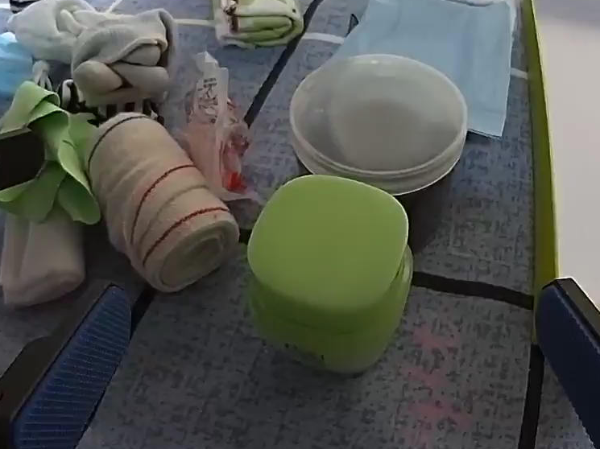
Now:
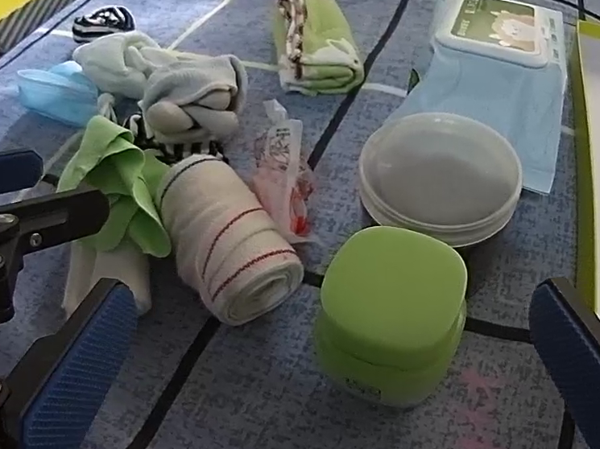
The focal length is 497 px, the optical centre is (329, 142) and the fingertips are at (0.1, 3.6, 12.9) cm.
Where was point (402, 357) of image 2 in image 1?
[341, 318]
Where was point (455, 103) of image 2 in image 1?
[395, 44]
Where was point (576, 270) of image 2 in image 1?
[534, 219]
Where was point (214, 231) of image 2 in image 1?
[141, 191]
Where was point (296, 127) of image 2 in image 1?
[223, 76]
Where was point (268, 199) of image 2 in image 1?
[199, 155]
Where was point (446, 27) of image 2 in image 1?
out of view
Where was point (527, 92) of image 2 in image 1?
[472, 31]
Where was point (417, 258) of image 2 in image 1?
[353, 209]
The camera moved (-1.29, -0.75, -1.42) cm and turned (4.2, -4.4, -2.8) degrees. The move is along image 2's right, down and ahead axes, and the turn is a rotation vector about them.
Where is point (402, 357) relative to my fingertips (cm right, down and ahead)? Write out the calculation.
In image 1: (341, 318)
Lens distortion: too large to triangulate
Depth by eye ≈ 14.7 cm
Right of the camera ≈ 2.3 cm
Down from the camera ≈ 6.9 cm
From the fingertips = (right, down, depth) - fingertips = (2.3, 6.9, 14.7) - (0.1, 3.6, 12.9) = (2.2, 3.3, 1.8) cm
Would closing now pinch that exact spot? no
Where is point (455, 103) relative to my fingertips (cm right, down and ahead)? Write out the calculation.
In image 1: (395, 44)
Lens distortion: too large to triangulate
Depth by eye ≈ 25.1 cm
Right of the camera = (x - centre x) · depth / focal length = (455 - 329) · 25.1 / 497 = 6.4 cm
Down from the camera = (y - centre y) · depth / focal length = (103 - 142) · 25.1 / 497 = -2.0 cm
From the fingertips = (right, down, depth) - fingertips = (6.4, -2.0, 25.1) - (0.1, 3.6, 12.9) = (6.3, -5.6, 12.2) cm
Would closing now pinch that exact spot? no
